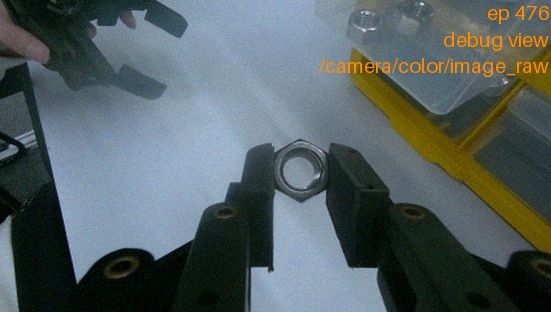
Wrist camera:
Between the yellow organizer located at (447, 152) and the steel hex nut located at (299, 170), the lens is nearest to the steel hex nut.
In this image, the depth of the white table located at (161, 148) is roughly 28.7 cm.
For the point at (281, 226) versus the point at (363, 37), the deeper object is the point at (281, 226).
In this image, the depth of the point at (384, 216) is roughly 7.4 cm.
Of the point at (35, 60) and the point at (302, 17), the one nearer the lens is the point at (35, 60).
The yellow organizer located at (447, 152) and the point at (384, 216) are 21.0 cm apart.
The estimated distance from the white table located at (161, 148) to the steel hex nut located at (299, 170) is 22.6 cm.
